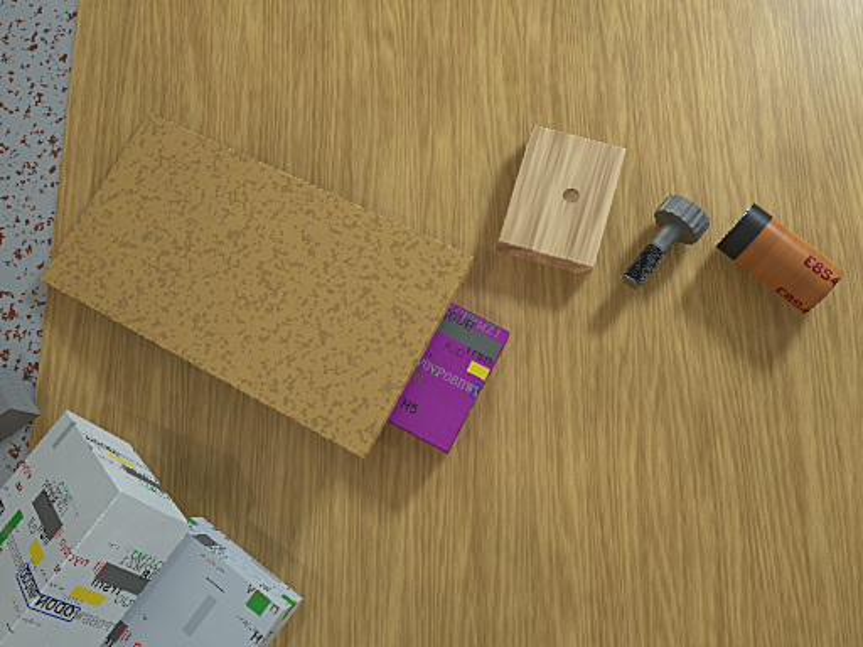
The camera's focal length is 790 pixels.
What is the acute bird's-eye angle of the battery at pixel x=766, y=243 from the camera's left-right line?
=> 42°
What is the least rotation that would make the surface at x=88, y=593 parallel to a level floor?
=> 51°
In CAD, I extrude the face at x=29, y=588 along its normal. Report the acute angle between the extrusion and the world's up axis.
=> 38°
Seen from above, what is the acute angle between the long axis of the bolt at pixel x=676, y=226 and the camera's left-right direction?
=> 50°
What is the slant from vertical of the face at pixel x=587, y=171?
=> 90°
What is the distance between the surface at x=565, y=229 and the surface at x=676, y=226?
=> 2 inches
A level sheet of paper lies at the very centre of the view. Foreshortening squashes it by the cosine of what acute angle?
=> 13°
